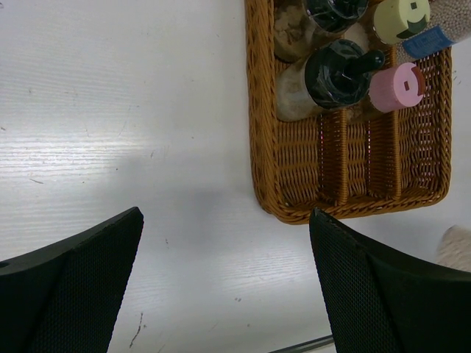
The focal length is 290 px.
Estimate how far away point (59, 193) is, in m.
0.293
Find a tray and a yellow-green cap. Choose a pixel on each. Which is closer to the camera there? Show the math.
Tray: pixel (386, 165), depth ≈ 38.8 cm
Yellow-green cap: pixel (399, 20), depth ≈ 29.7 cm
Depths: 29.7 < 38.8
Closer to the camera: yellow-green cap
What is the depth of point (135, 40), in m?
0.311
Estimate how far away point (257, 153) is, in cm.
34.7
